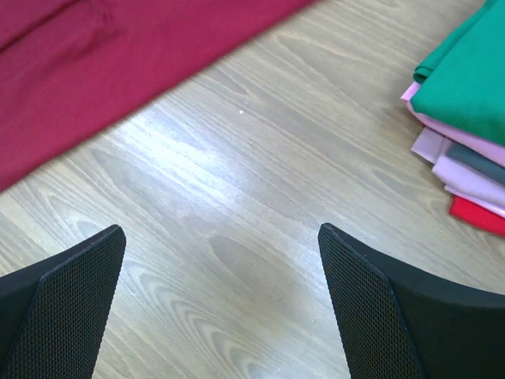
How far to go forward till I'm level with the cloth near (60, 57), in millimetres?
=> approximately 277 mm
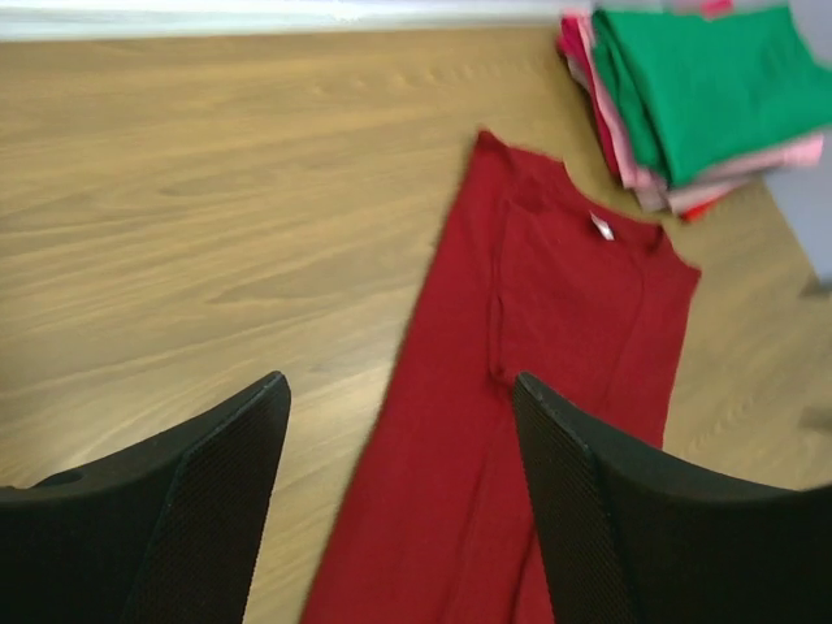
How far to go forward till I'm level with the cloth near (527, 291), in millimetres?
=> approximately 241 mm
